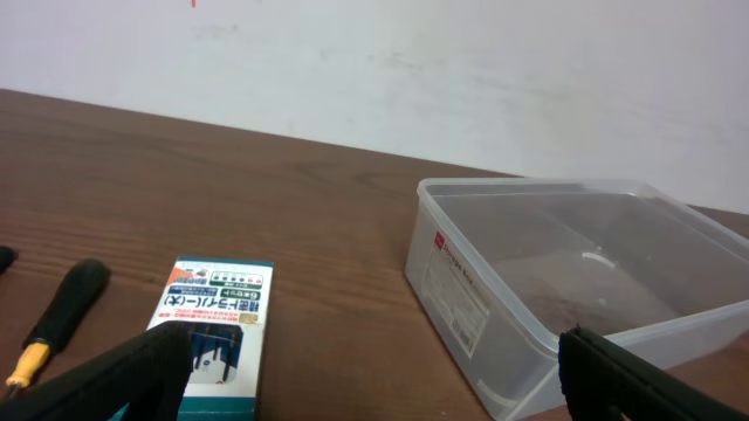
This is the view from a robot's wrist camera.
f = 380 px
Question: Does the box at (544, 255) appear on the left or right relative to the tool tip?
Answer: Looks like right.

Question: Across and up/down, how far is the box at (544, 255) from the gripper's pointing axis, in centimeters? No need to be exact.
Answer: Move the gripper 20 centimeters right and 17 centimeters down.

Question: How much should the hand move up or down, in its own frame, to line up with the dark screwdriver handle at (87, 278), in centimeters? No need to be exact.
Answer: It's 10 centimeters down in the gripper's frame.

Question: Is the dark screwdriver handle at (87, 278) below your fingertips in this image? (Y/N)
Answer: N.

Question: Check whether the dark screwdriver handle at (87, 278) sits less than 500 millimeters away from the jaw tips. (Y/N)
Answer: Y

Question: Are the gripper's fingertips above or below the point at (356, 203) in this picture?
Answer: In the picture, the gripper's fingertips are below the point at (356, 203).

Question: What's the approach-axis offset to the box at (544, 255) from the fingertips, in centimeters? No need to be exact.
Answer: 30 centimeters more.

